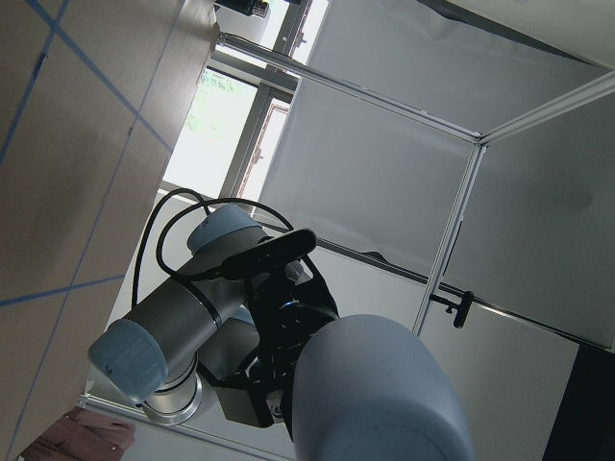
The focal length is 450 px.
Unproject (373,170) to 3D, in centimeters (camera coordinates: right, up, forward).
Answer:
(39.6, 37.4, 269.3)

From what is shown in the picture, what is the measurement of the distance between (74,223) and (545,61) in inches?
119.35

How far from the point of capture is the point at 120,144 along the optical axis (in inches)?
35.92

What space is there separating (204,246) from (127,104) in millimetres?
509

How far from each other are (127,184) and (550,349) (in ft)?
8.990

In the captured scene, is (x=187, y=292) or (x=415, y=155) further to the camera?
(x=415, y=155)

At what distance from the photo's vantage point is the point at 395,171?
2.708 m

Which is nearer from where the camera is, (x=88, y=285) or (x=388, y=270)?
(x=88, y=285)

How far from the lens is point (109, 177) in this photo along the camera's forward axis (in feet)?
2.988

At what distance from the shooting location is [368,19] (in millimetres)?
2740

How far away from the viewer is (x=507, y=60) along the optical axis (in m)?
2.840

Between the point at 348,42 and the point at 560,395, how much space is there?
2.564 metres

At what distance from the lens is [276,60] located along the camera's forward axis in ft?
4.420

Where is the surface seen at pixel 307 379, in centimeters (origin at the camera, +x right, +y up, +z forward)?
(0.0, -7.0, 21.1)

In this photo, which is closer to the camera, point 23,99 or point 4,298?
point 23,99

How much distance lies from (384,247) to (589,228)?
1365 mm

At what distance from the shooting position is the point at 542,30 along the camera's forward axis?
274.9 centimetres

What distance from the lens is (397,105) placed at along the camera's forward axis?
140.7cm

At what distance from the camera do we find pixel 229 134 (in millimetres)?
2774

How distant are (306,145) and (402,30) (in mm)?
957

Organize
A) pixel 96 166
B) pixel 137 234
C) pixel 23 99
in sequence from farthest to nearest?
pixel 137 234, pixel 96 166, pixel 23 99

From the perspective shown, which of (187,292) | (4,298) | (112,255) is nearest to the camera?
(187,292)

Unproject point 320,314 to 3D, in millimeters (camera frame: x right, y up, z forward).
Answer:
(11, -70, 382)
